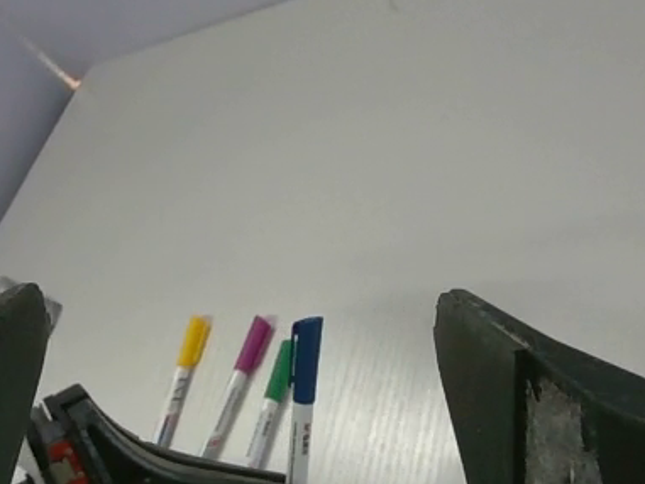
The purple-capped pen at (241, 369) closer than 30 centimetres to the lens? Reply YES or NO.
Answer:
NO.
The yellow-capped pen at (183, 369) closer than 100 centimetres to the lens? Reply YES or NO.
Answer:
YES.
The point at (39, 476) closer than 50 centimetres to the lens? Reply YES or NO.
Answer:
YES.
The point at (33, 422) closer than 30 centimetres to the lens? Reply YES or NO.
Answer:
YES.
The point at (336, 36) closer than 100 centimetres to the lens? Reply YES or NO.
Answer:
YES.
